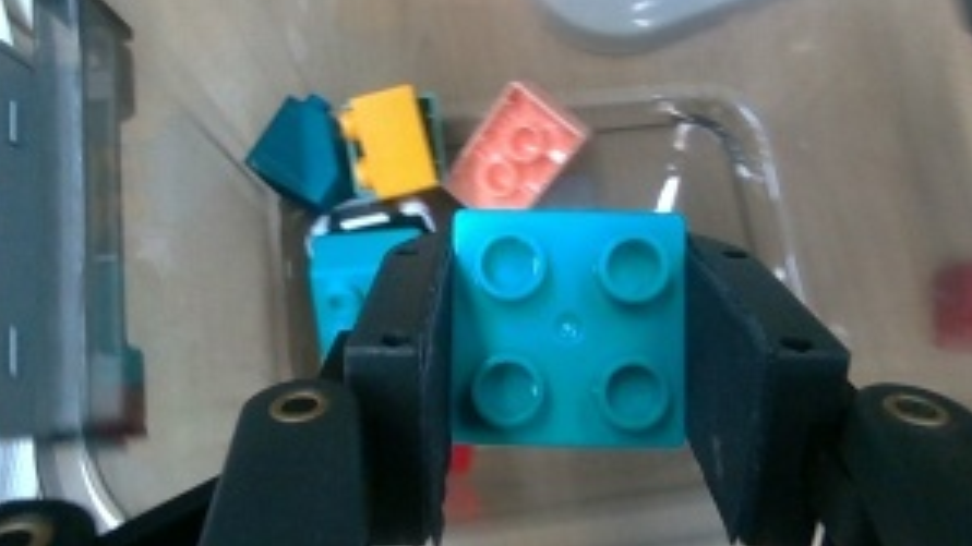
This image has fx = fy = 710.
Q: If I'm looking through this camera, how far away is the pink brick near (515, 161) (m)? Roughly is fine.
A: 0.26 metres
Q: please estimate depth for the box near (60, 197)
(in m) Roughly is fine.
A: 0.15 metres
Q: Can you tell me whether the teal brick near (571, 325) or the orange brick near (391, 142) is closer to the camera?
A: the teal brick
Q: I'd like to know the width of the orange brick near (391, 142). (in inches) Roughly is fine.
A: 1 inch
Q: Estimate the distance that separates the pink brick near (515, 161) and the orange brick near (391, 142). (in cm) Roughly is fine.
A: 6 centimetres
